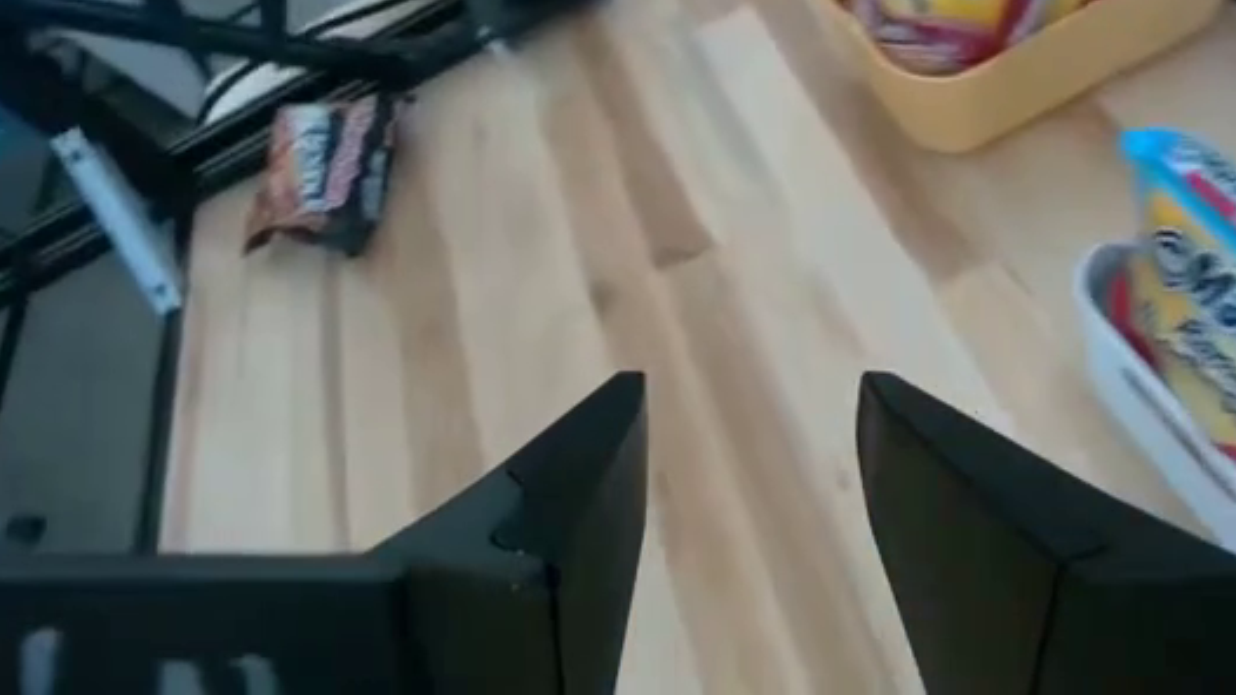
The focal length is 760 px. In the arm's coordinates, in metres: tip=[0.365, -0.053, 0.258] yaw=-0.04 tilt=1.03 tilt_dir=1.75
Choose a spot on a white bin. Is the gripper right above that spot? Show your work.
White bin: at (1169, 426)
Spot straight below the gripper: (935, 676)
Error right in the picture: about 0.102 m
Error up in the picture: about 0.070 m
Picture right, in the arm's axes = (cos(yaw), sin(yaw)) = (cos(-0.04), sin(-0.04)) = (0.999, -0.040)
Picture up, in the arm's axes = (-sin(yaw), cos(yaw)) = (0.040, 0.999)
Move = error right * picture right + error up * picture up = 0.102 * (0.999, -0.040) + 0.070 * (0.040, 0.999) = (0.105, 0.066) m
Goal = tip + move = (0.365, -0.053) + (0.105, 0.066) = (0.470, 0.013) m
Distance to move = sqrt(0.105^2 + 0.066^2) = 0.124 m
Lined up (within 0.02 m)? 0.124 >= 0.02, so no
